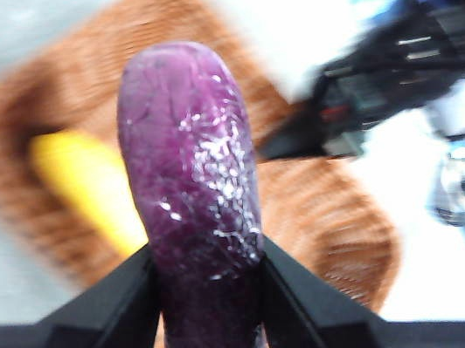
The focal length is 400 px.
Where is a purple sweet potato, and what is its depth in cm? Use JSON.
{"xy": [183, 126], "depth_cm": 8.9}
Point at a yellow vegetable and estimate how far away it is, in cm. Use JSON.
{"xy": [79, 168], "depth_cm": 28.9}
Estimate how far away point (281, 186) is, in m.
0.382
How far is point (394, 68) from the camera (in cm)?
24.9
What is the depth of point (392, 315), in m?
0.496
